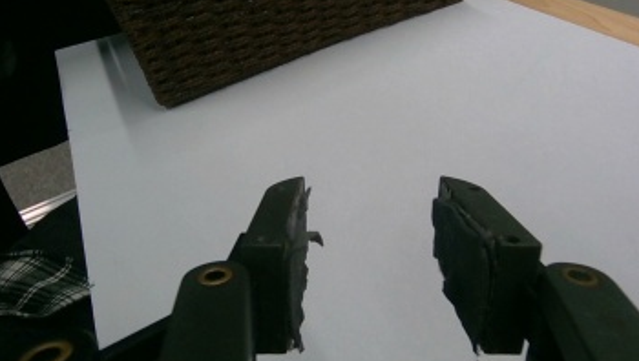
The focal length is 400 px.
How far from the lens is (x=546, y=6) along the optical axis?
0.477 m

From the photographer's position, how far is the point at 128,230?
0.957 feet

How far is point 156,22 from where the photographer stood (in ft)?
1.132

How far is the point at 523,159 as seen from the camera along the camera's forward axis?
283 millimetres

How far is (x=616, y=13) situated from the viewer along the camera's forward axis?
448 mm

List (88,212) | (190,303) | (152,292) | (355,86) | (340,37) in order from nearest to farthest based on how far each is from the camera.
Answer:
1. (190,303)
2. (152,292)
3. (88,212)
4. (355,86)
5. (340,37)

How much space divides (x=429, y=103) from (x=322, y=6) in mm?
155

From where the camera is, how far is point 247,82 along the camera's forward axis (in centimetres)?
41.0

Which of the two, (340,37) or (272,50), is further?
(340,37)

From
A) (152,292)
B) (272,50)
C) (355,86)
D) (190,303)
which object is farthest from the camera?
(272,50)

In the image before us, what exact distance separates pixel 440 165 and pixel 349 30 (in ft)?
0.713

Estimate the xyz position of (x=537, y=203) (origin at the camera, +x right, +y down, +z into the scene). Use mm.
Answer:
(144, 15, 254)

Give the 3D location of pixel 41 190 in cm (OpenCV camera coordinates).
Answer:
(-93.3, 3.5, 136.9)

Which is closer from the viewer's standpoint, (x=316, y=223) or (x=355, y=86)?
(x=316, y=223)

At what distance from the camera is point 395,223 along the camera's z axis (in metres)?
0.261

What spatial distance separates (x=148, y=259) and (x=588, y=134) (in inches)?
13.04

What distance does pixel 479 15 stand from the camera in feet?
1.461

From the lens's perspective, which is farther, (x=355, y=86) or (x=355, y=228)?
(x=355, y=86)

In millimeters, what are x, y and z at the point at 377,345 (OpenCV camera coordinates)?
(30, 87, 206)

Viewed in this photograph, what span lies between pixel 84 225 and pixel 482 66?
36.7 cm

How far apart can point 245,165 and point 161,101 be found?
0.127 meters

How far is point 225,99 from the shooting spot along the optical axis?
0.394 metres

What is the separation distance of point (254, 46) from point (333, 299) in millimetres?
271
